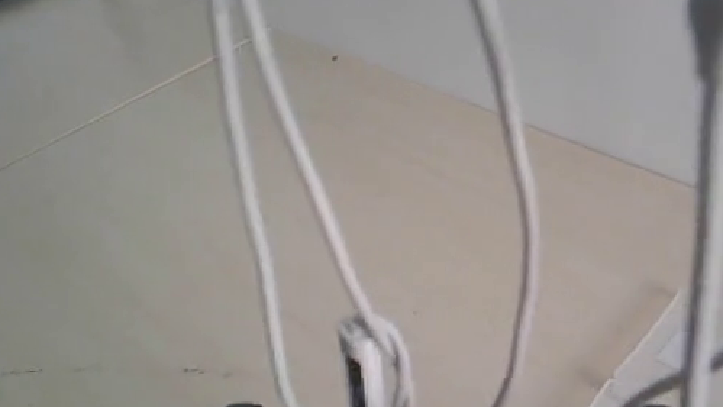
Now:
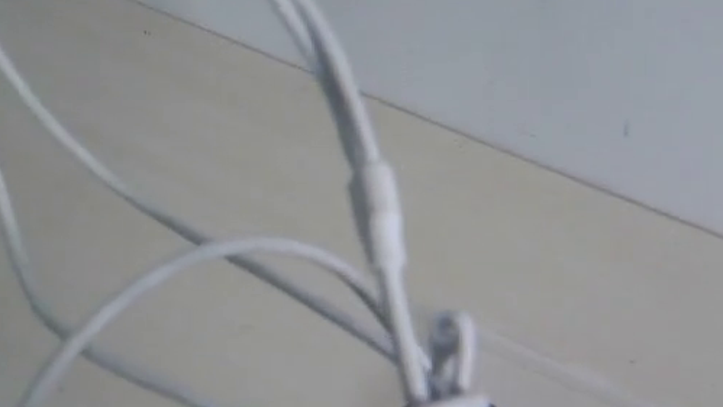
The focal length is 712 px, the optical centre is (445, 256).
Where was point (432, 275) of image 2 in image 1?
[666, 257]
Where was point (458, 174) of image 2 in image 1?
[688, 199]
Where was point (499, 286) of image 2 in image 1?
[715, 267]
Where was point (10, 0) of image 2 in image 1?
[394, 90]
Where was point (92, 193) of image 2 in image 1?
[445, 195]
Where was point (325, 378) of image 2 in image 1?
[590, 305]
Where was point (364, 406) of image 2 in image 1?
[616, 323]
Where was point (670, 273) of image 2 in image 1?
out of view
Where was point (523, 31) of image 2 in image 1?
out of view
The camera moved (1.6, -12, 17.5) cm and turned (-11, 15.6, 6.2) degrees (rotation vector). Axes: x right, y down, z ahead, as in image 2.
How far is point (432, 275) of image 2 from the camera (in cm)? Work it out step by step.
In image 1: (666, 257)
Lens distortion: small
Without the rotation = (666, 257) rotated by (11, -15.6, -6.2) degrees = (459, 108)
Parallax in y = 108 − 275 = -167 px
Pixels from centre = 108 − 256 = -148 px
Depth = (focal length × move down − pixels from centre × move ahead) / parallax = (712 × (-12) − (-148) × 17.5) / (-167) = (-8544 − (-2590)) / (-167) = -5954 / (-167) = 35.7 cm
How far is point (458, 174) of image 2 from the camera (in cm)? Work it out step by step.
In image 1: (688, 199)
Lens distortion: small
Without the rotation = (688, 199) rotated by (11, -15.6, -6.2) degrees = (475, 48)
Parallax in y = 48 − 174 = -126 px
Pixels from centre = 48 − 256 = -208 px
Depth = (focal length × move down − pixels from centre × move ahead) / parallax = (712 × (-12) − (-208) × 17.5) / (-126) = (-8544 − (-3640)) / (-126) = -4904 / (-126) = 38.9 cm
